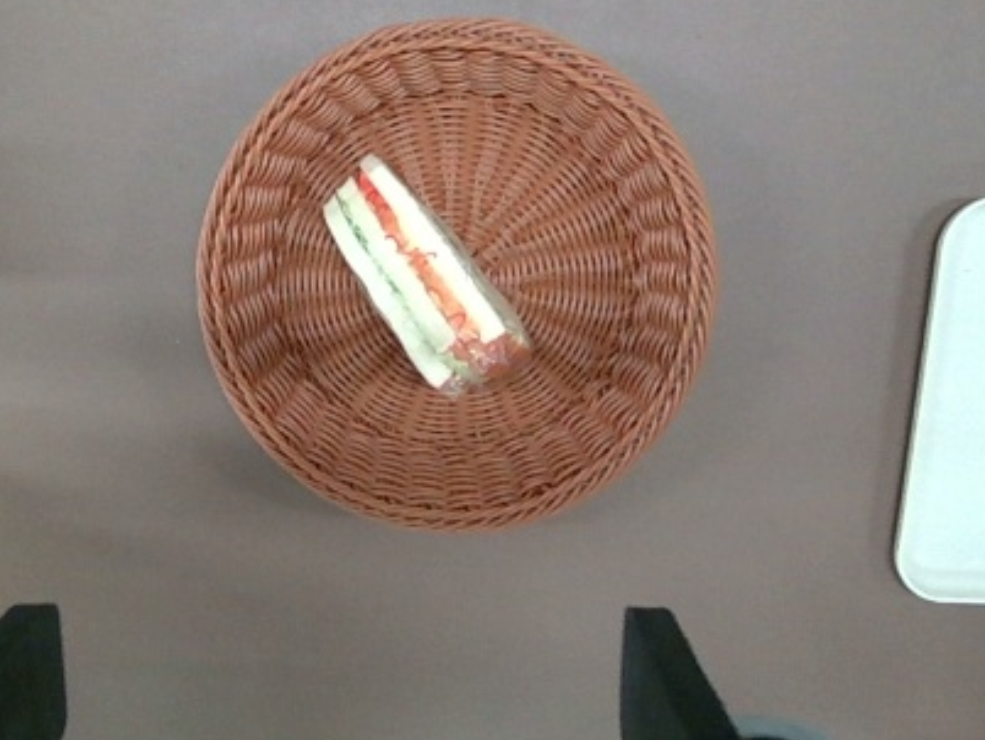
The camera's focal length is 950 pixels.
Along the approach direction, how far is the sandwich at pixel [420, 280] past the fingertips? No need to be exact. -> 13 inches.
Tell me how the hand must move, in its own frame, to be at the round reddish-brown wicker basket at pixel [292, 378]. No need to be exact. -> Left by 3 inches, down by 2 inches, forward by 16 inches.
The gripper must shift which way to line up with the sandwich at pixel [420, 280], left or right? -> Right.
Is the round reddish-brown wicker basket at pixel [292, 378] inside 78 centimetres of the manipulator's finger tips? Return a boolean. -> True
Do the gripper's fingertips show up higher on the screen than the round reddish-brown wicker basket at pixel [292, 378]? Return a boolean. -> False.
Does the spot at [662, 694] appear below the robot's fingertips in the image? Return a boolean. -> True.
